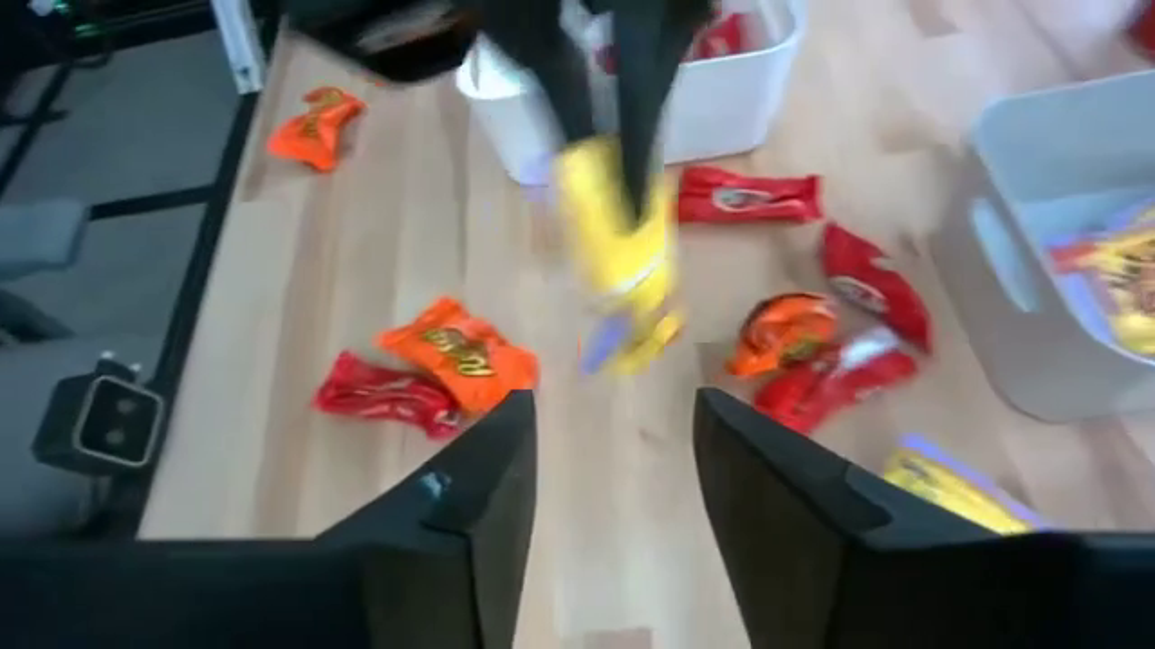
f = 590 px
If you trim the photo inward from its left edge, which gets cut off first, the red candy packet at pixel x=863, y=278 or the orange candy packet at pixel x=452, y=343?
the orange candy packet
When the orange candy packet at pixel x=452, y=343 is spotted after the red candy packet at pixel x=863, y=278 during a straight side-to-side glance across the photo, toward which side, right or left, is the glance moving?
left
